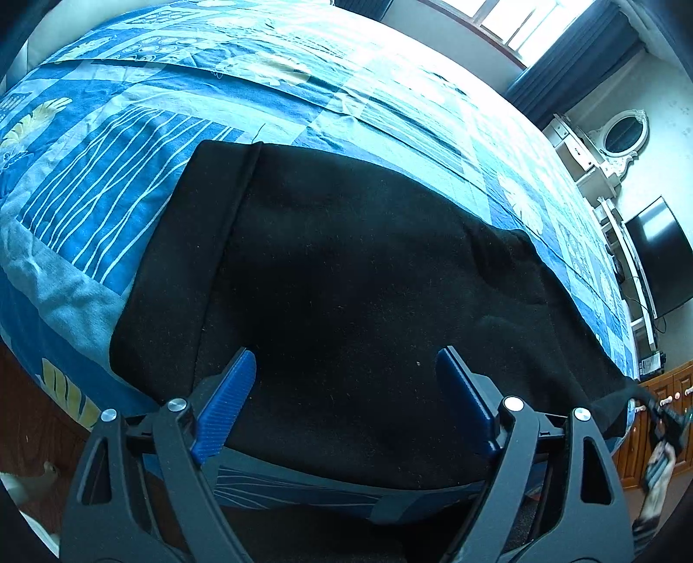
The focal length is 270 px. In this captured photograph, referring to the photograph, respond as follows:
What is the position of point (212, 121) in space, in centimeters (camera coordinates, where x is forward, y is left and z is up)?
(17.9, 11.5, 13.7)

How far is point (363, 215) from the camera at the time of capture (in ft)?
0.511

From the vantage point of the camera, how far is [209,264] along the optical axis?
11.8 cm

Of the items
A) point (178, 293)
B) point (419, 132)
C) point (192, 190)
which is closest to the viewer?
point (178, 293)

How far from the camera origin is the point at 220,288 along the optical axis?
0.385ft

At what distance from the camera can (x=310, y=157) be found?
157 millimetres

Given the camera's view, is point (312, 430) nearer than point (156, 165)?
Yes

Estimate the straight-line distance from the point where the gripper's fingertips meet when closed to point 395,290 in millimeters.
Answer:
43

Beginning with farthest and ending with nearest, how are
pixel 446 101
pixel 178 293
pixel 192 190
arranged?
pixel 446 101 → pixel 192 190 → pixel 178 293

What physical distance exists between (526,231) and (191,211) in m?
0.387

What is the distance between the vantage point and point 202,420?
62mm

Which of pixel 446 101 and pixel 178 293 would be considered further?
pixel 446 101

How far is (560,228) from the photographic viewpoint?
0.416 metres

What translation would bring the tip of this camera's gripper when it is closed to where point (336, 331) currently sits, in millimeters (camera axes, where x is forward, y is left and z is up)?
(-2, 4, 10)

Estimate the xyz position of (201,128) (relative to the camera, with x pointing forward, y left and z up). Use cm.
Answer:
(17.1, 11.9, 12.6)

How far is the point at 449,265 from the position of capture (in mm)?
172

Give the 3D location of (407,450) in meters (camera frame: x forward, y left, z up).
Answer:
(0.115, -0.031, -0.087)

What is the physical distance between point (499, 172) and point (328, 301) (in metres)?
0.401

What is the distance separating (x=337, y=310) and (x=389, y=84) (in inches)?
16.80

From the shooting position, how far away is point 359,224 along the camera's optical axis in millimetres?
152

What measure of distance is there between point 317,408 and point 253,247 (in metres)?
0.083

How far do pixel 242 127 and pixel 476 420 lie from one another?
0.247 meters

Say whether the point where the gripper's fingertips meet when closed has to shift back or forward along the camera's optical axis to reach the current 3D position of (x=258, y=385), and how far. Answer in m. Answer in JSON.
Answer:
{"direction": "back", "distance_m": 0.021}

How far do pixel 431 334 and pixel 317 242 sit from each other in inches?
3.24

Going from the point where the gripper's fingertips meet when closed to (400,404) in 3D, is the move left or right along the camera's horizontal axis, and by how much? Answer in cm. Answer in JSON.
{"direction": "right", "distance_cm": 2.8}

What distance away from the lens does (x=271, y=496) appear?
0.520 ft
